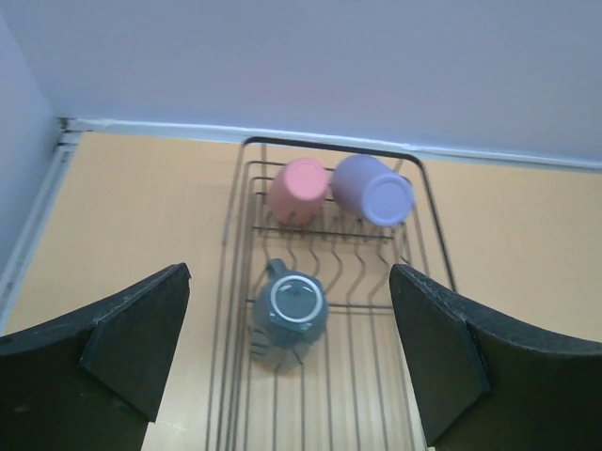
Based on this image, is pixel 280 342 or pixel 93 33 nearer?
pixel 280 342

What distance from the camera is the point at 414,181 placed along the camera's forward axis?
2.104 ft

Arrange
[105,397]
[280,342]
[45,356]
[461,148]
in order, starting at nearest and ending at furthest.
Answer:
[45,356] → [105,397] → [280,342] → [461,148]

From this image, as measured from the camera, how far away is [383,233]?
0.56 m

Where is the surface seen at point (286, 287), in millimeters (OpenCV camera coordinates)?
(-16, 53, 349)

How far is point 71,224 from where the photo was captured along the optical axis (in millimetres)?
494

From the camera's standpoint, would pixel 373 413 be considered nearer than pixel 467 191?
Yes

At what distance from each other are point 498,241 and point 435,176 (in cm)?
15.5

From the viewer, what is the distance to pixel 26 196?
0.52 metres

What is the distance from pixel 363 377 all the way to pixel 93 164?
1.611ft

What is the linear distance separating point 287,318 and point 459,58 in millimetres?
475

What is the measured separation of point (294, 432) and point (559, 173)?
69.2 cm

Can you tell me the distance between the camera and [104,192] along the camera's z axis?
53.0 cm

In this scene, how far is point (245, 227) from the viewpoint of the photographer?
53.3 cm

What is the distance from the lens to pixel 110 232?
496mm

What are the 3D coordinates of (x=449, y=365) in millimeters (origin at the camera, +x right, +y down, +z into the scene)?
(37, 34, 93)

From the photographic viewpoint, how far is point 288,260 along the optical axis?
51.5cm

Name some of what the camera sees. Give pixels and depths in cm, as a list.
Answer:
- lavender cup (373, 190): 40.2 cm
- grey-blue cup (290, 314): 33.4 cm
- pink cup (297, 190): 42.0 cm
